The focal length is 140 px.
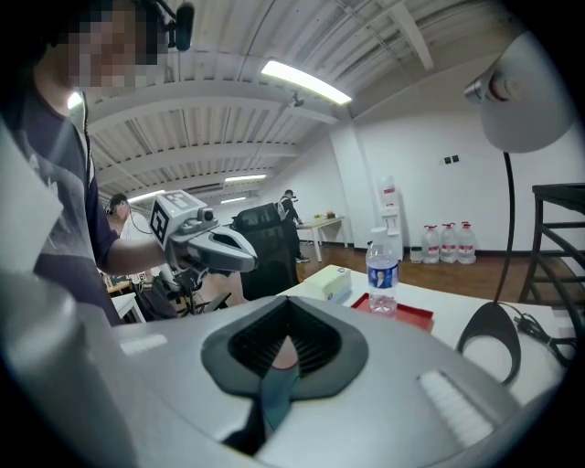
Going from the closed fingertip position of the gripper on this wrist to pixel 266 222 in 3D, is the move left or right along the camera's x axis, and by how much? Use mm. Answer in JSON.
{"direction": "left", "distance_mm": 165}

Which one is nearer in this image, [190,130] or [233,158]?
[190,130]

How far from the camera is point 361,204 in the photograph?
240.3cm

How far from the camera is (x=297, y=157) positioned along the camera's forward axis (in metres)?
3.70

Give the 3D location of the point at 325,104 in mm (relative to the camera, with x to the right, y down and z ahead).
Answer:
(684, -2363, 2044)

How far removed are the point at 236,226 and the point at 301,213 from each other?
129.03 inches

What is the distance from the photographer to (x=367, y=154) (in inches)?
83.71

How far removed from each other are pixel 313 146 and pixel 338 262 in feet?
9.24

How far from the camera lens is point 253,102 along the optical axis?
1.42 meters

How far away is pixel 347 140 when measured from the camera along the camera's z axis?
2241 millimetres

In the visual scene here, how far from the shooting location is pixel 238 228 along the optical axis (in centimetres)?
101.4

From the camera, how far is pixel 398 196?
6.265 feet

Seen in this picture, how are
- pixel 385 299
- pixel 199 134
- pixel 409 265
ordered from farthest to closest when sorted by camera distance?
pixel 199 134 > pixel 409 265 > pixel 385 299

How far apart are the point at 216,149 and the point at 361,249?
3.79m

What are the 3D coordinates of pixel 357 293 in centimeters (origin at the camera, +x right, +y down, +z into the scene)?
(22.1, 21.2, 39.6)

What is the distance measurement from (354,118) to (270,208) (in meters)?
2.62

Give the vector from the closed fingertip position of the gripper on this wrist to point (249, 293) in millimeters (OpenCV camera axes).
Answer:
(-292, 435, 845)

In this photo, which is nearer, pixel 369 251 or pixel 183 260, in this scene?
pixel 183 260

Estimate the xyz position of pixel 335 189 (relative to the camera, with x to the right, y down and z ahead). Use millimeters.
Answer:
(1038, -901, 3018)

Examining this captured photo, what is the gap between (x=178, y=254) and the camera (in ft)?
0.56

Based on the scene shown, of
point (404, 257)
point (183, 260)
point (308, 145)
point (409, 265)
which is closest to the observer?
point (183, 260)

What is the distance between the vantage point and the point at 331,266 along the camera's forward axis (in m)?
0.47

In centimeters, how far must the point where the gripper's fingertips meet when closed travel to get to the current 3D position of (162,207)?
20.1

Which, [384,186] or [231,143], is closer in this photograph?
[384,186]

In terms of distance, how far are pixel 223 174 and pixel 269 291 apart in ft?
14.40

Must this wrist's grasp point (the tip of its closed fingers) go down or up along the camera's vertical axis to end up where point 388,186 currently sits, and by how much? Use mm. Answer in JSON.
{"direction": "up", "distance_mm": 696}

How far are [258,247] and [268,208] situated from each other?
0.955 feet
